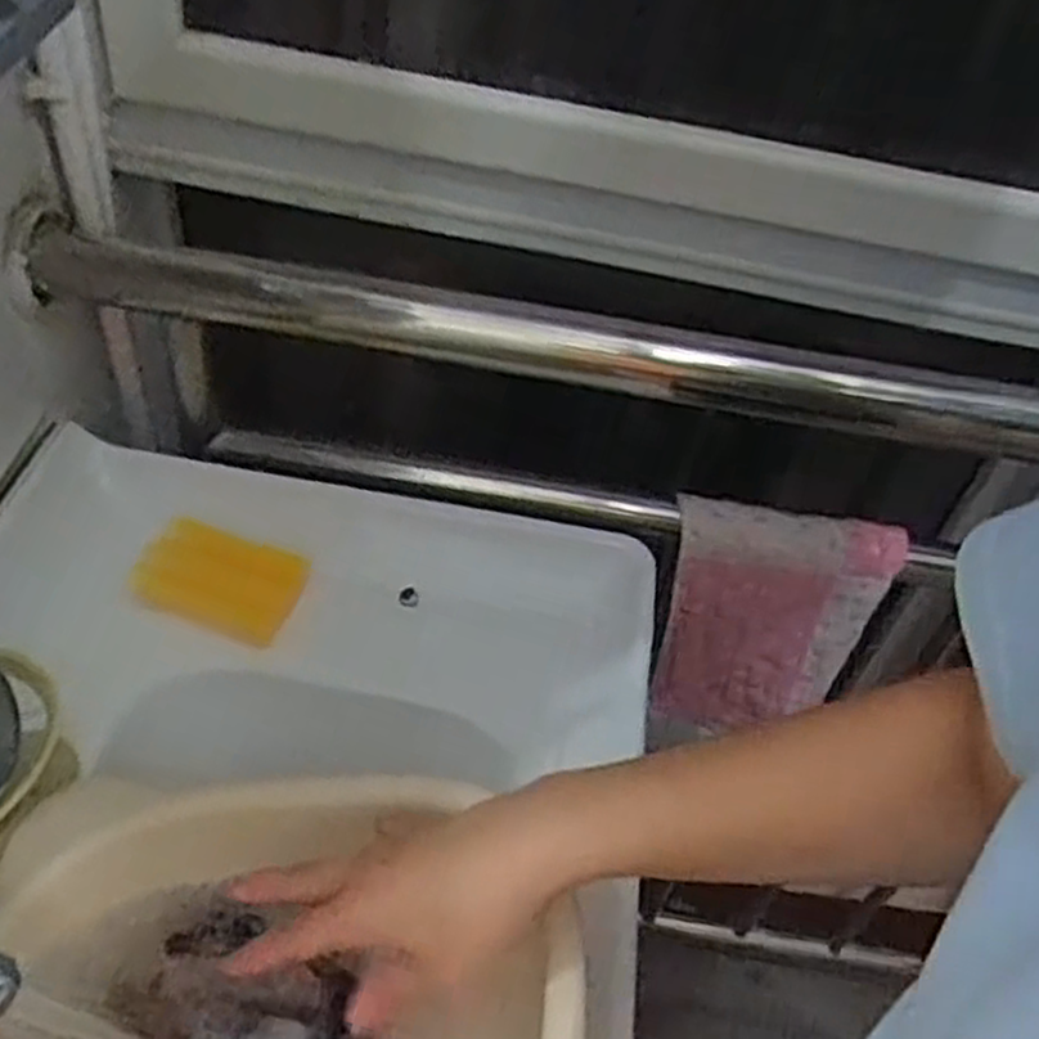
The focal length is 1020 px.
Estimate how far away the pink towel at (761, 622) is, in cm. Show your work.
Edge pixels: (675, 566), (905, 566)
Physical size ~ 19.7 cm
Apparent size = 905 - 675 = 230 px
Distance from the camera = focal length * physical size / apparent size = 1020 * 19.7 / 230 = 87.4 cm
